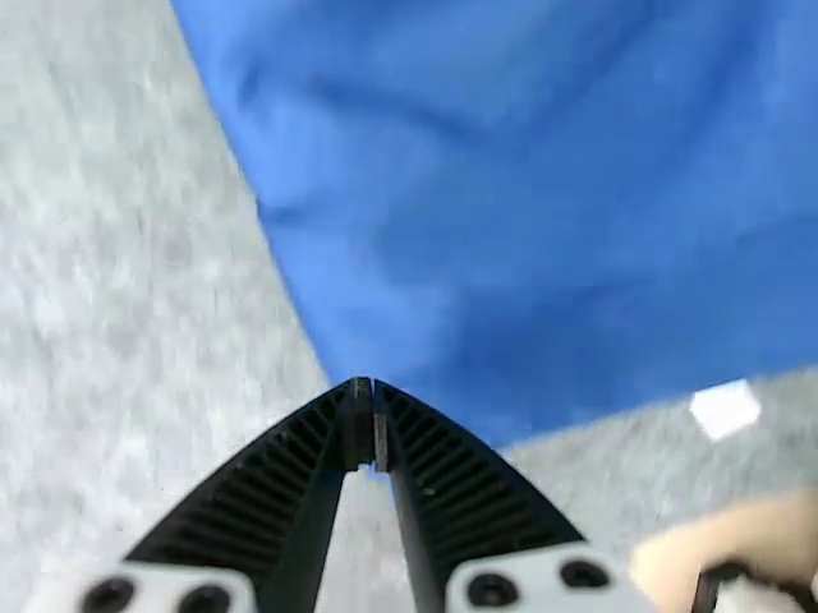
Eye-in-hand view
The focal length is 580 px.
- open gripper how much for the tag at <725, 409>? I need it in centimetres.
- 2.0 centimetres.
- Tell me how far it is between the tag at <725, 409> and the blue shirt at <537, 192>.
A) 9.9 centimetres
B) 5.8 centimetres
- A
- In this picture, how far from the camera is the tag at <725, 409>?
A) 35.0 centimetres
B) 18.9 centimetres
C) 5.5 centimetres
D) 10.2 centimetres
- B
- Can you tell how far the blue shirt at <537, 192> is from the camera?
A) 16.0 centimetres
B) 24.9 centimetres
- A
